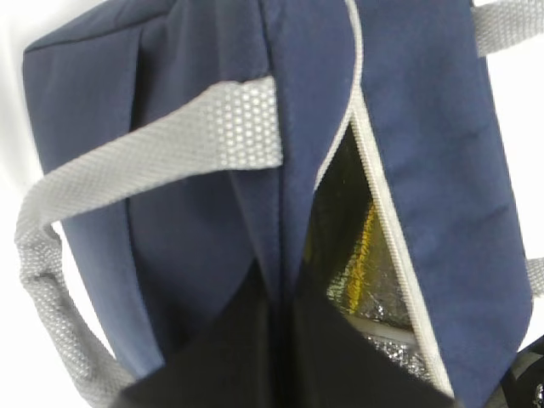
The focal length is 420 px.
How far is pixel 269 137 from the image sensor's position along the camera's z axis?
0.333 ft

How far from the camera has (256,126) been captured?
0.101 meters

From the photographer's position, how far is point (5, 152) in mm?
249

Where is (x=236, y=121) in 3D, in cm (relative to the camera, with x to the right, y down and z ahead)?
(-0.9, -1.7, 10.1)

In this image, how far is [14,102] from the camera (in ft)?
0.819

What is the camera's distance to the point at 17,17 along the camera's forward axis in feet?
0.817

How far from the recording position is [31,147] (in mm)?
253

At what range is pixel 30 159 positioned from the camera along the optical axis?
0.253 metres

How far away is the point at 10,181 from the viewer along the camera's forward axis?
25.0 centimetres

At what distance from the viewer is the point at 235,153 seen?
0.102 m
